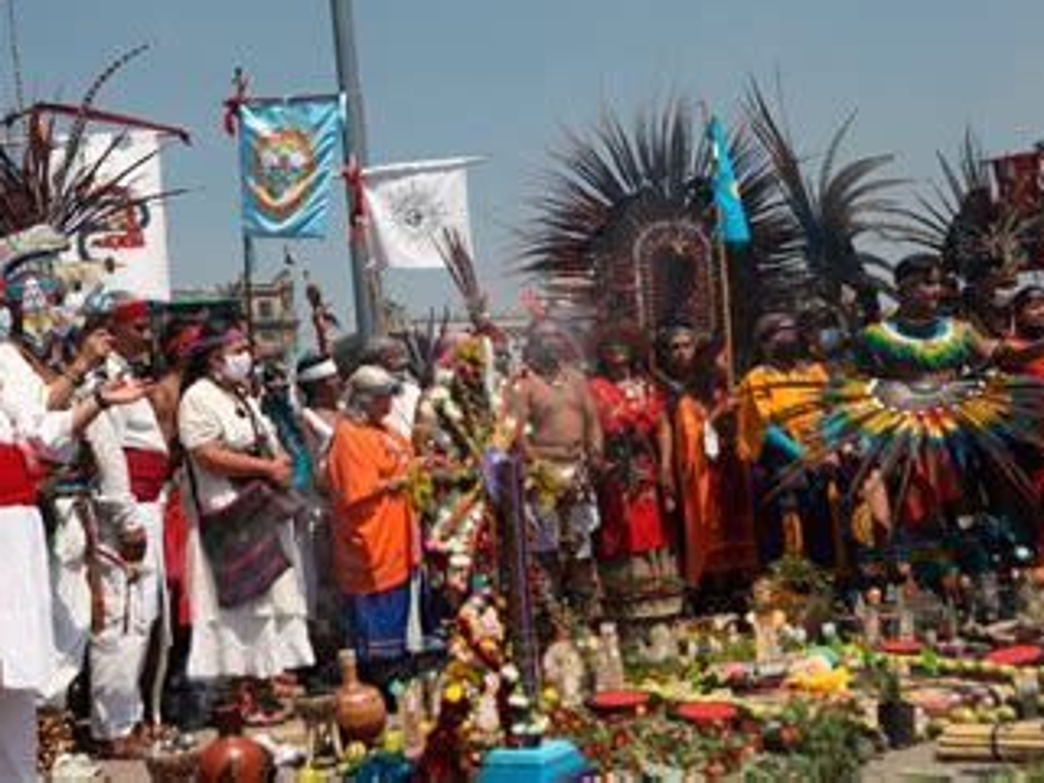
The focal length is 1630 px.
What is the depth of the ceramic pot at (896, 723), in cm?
619.9
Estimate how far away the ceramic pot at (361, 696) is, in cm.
629.7
